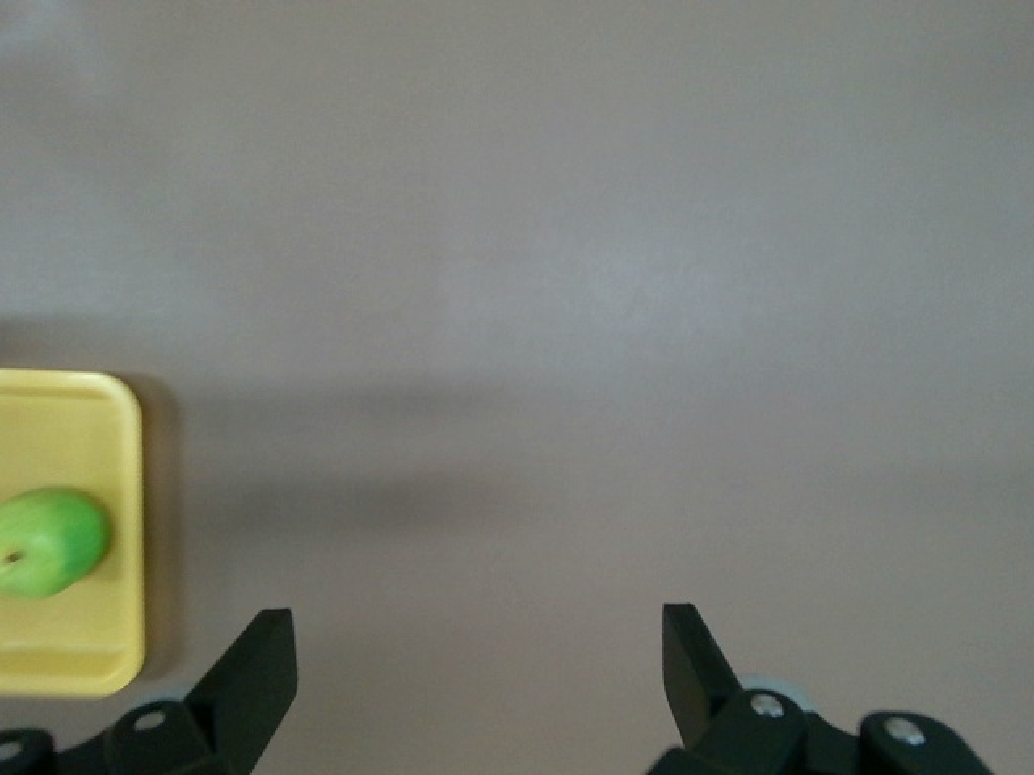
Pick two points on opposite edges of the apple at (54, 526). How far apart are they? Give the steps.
Physical span ~ 7.8 cm
Opposite edges: (54, 490), (54, 593)
Apparent span = 593 - 490 = 103 px
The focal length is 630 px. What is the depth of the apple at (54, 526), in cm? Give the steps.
Distance = focal length * physical span / apparent span = 630 * 7.8 / 103 = 47.7 cm
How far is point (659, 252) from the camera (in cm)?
49.8
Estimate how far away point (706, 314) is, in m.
0.503
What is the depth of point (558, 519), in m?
0.520
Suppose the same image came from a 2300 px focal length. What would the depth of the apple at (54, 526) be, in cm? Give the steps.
Distance = focal length * physical span / apparent span = 2300 * 7.8 / 103 = 174.2 cm
